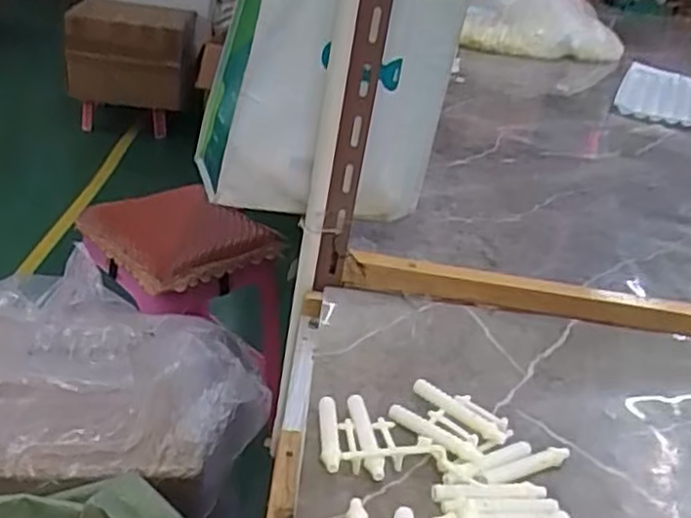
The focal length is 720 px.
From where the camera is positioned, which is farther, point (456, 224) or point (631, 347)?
point (456, 224)

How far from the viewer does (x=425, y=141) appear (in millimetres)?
795

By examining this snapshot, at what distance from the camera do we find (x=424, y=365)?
0.750 metres

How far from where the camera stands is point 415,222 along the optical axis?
3.114ft

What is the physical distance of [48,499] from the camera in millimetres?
772

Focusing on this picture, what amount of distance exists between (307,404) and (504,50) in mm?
1402

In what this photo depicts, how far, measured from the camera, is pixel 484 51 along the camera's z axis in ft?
6.156

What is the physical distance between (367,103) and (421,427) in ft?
1.025

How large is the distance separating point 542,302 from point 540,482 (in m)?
0.243

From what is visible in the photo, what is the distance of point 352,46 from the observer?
0.713m

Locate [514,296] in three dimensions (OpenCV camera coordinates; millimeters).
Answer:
(182, 42, 806)

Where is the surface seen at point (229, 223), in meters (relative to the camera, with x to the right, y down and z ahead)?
(-0.237, -0.071, 1.461)

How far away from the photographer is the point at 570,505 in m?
0.600

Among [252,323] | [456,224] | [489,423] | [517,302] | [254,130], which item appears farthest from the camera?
[252,323]

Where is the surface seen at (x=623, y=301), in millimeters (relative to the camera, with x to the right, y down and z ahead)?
(299, 48, 814)

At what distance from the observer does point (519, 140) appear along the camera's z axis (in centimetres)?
133.7

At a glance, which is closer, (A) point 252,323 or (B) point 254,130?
(B) point 254,130

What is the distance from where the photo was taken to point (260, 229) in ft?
4.521

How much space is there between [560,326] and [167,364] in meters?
0.480

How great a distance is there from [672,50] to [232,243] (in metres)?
1.787

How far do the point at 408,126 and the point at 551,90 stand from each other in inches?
43.37

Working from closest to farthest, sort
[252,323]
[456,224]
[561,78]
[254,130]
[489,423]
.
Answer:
[489,423] → [254,130] → [456,224] → [252,323] → [561,78]
